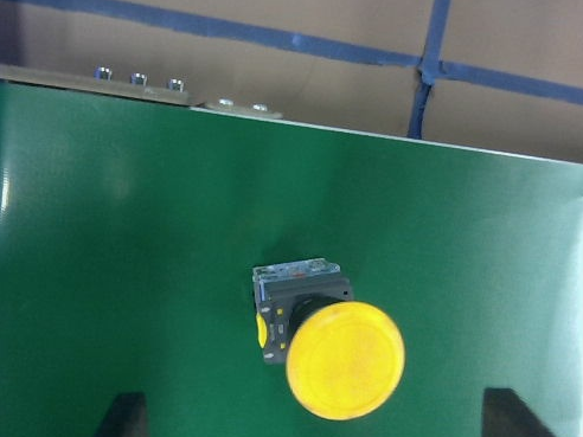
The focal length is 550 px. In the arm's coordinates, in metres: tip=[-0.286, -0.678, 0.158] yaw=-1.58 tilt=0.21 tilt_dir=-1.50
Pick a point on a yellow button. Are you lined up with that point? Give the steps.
Yellow button: at (344, 366)
Spot straight below the gripper: (267, 336)
Offset right in the picture ≈ 0.021 m
Offset up in the picture ≈ -0.003 m
Picture right, in the arm's axes = (cos(yaw), sin(yaw)) = (cos(-1.58), sin(-1.58)) = (-0.009, -1.000)
Picture up, in the arm's axes = (-sin(yaw), cos(yaw)) = (1.000, -0.009)
Move = offset right × picture right + offset up × picture up = 0.021 × (-0.009, -1.000) + (-0.003) × (1.000, -0.009) = (-0.003, -0.021) m
New position = tip + move = (-0.286, -0.678) + (-0.003, -0.021) = (-0.289, -0.699) m
Length of the move = √((-0.003)² + (-0.021)²) = 0.021 m
Lined up (within 0.02 m)? 0.021 ≥ 0.02, so no
